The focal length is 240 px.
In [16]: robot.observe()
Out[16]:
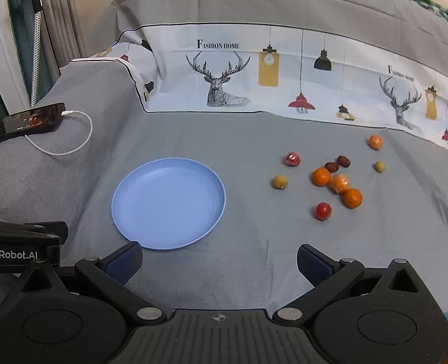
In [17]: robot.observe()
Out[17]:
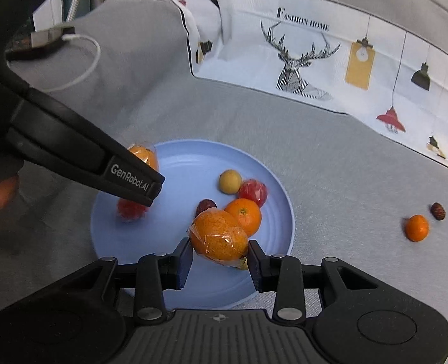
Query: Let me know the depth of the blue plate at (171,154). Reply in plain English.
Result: It's 11.0 inches away.
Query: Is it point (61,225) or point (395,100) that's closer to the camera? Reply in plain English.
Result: Point (61,225) is closer.
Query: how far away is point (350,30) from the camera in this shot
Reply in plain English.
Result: Maybe 16.2 inches.
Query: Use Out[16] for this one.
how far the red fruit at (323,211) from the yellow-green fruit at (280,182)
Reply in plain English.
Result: About 3.9 inches, straight-line.
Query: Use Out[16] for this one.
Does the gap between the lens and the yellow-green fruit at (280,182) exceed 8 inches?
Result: Yes
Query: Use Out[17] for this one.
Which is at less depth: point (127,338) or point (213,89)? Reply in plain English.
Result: Pretty sure it's point (127,338).
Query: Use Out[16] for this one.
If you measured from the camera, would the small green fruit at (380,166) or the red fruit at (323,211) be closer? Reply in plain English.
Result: That's the red fruit.
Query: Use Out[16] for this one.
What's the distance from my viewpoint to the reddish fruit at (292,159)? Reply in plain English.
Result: 18.7 inches from the camera.
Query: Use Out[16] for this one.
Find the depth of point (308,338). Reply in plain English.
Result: 1.9 inches from the camera.
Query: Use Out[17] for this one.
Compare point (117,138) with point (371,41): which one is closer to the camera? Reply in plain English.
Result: Going with point (117,138).
